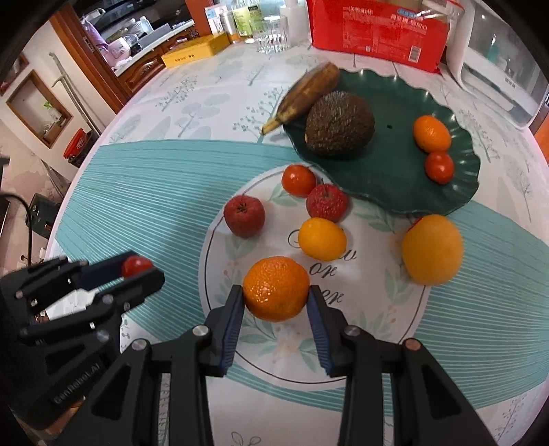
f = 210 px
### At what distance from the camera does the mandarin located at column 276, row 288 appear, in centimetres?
Close to 10.8 centimetres.

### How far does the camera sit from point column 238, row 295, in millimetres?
It's 110 millimetres away.

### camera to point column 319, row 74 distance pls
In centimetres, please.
It's roughly 16.2 centimetres from the lens.

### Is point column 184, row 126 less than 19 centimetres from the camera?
No

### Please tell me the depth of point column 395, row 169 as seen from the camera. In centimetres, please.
Close to 17.7 centimetres.

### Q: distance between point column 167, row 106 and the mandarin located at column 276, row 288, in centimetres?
39.0 centimetres

